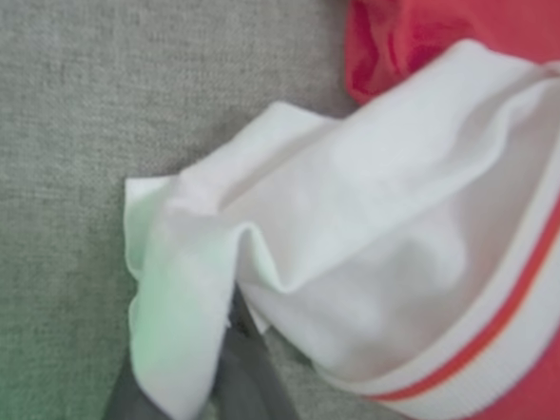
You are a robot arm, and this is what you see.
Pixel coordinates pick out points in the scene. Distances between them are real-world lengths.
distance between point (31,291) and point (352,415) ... 7.5 centimetres
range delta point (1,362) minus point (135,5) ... -2.1 centimetres
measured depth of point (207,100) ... 10.1 centimetres
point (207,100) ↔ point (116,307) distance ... 4.8 centimetres
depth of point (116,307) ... 8.6 centimetres
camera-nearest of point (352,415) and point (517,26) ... Point (352,415)
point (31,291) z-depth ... 7.9 centimetres
